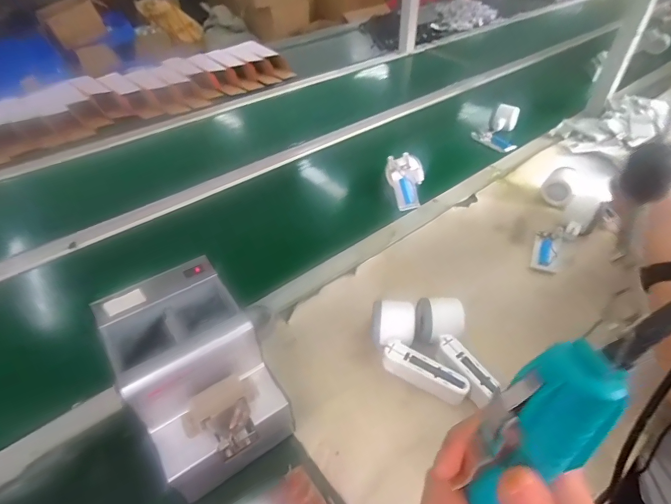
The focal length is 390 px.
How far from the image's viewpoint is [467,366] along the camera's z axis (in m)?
0.449

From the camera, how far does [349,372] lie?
484mm

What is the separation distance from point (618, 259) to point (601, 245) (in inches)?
1.35

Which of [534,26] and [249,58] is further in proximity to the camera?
[534,26]

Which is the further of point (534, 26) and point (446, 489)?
point (534, 26)

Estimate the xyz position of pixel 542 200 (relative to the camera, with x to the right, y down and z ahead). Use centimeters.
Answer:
(38.4, -9.6, 71.7)

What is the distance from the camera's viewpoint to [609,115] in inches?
35.38

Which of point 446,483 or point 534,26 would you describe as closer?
point 446,483

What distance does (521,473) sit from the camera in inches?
7.02

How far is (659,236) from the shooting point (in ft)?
1.381

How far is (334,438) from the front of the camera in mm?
433

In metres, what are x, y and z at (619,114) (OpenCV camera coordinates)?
(0.646, -0.312, 0.880)

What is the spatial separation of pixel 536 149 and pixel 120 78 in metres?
1.114

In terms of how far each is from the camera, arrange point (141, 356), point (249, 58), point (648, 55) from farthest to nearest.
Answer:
point (648, 55) > point (249, 58) > point (141, 356)

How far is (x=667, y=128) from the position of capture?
2.635ft

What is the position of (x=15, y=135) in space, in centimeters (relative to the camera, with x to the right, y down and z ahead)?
(-73.9, -27.0, 89.4)

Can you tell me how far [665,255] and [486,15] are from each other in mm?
1572

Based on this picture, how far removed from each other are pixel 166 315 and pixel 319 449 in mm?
218

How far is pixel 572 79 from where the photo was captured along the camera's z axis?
97.9cm

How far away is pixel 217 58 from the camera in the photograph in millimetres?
1186

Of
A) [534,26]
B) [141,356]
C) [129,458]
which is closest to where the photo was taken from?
[141,356]

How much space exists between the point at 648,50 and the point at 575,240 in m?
1.220

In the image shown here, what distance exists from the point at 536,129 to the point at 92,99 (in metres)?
1.155
